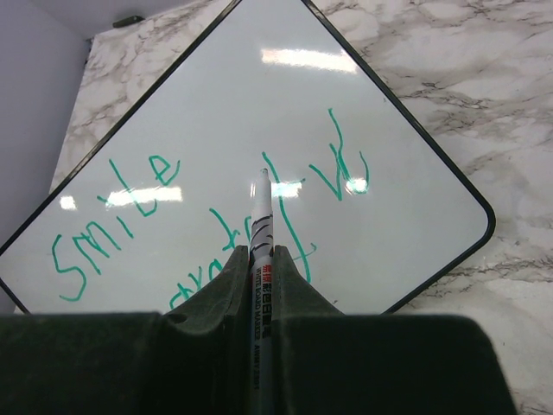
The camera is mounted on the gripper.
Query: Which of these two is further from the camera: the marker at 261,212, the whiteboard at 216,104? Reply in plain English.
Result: the whiteboard
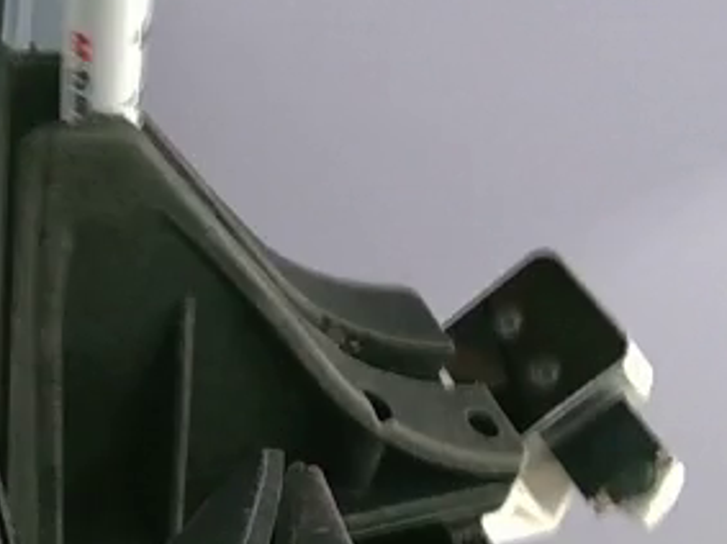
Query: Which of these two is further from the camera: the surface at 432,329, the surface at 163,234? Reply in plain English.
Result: the surface at 432,329
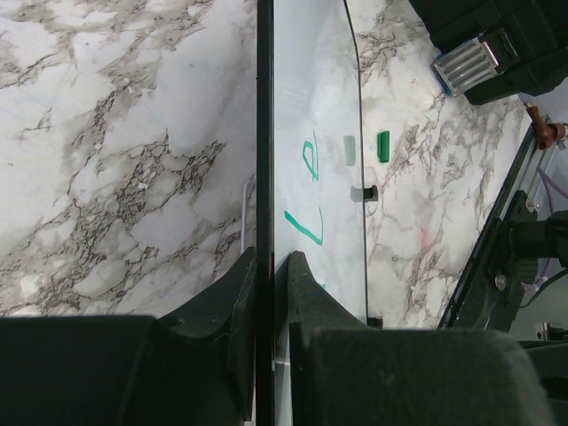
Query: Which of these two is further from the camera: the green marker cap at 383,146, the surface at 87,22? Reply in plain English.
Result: the green marker cap at 383,146
